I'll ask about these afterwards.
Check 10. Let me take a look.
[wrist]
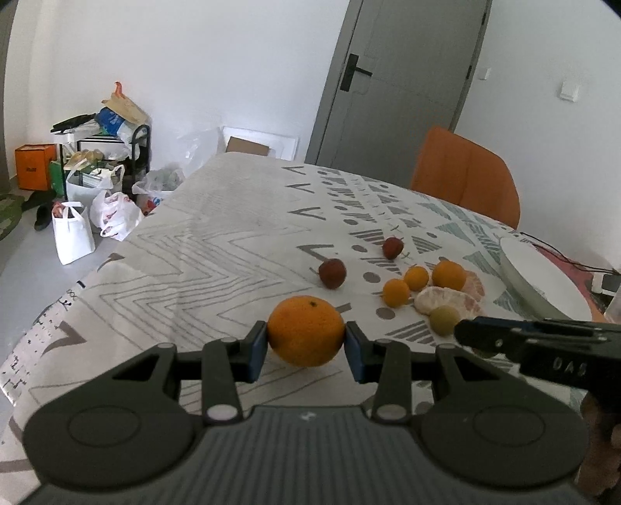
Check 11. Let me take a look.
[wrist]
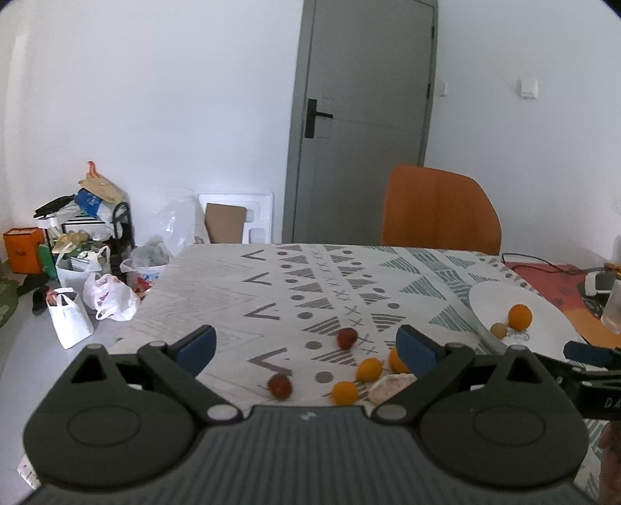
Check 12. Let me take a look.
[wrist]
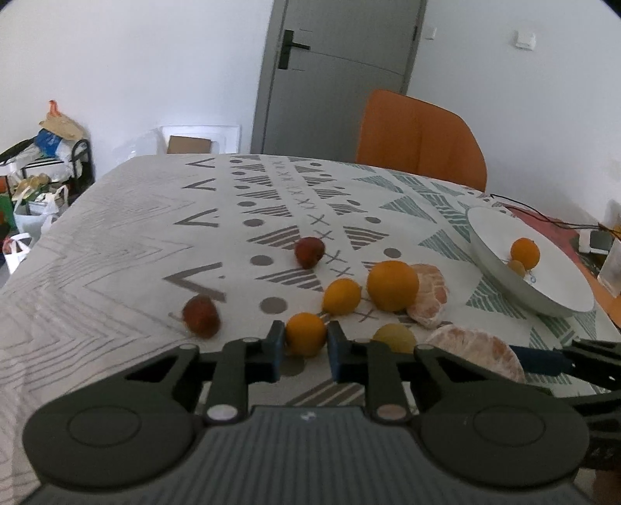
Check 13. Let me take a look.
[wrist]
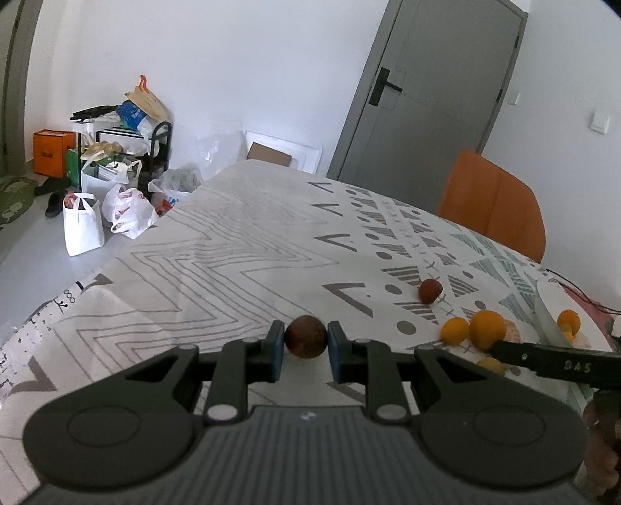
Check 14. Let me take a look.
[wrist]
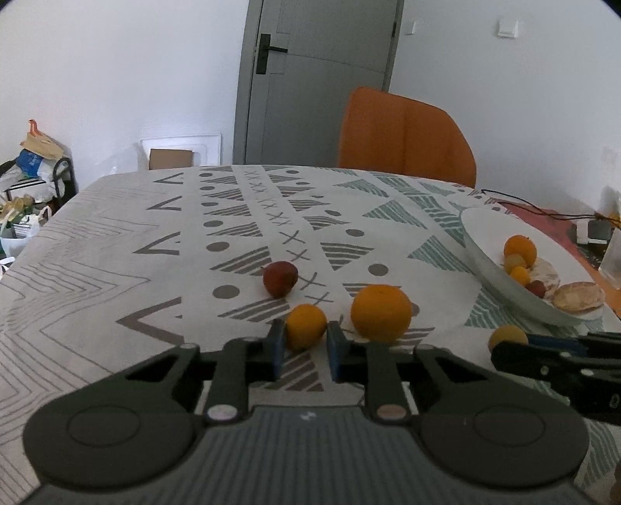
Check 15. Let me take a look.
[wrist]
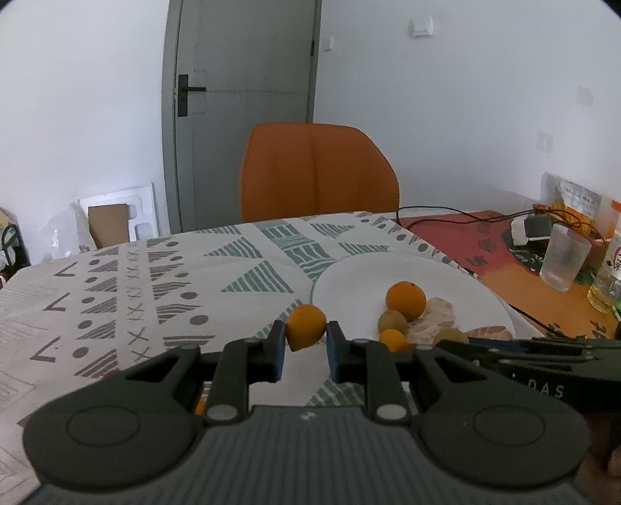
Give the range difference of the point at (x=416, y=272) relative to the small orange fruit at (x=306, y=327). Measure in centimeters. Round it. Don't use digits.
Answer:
eighteen centimetres
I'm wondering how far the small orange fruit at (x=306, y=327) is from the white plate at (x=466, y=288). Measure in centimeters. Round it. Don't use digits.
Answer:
twenty-four centimetres
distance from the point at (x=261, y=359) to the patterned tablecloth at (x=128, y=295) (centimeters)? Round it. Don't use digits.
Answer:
twenty-six centimetres
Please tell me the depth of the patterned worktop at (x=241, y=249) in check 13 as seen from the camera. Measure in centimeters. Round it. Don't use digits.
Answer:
twenty-four centimetres
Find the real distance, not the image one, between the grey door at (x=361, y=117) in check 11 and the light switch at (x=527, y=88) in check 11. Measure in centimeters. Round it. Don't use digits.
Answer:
one hundred centimetres
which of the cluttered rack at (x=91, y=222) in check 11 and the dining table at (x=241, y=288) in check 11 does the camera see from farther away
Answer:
the cluttered rack
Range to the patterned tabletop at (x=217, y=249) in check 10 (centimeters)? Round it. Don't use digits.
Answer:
twenty-five centimetres
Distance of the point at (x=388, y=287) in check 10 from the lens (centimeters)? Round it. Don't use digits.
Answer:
twenty-five centimetres
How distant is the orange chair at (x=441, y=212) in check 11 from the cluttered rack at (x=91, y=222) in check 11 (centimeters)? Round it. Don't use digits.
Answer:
one hundred eighty-two centimetres
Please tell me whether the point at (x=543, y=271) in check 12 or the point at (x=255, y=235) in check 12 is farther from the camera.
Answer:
the point at (x=543, y=271) in check 12
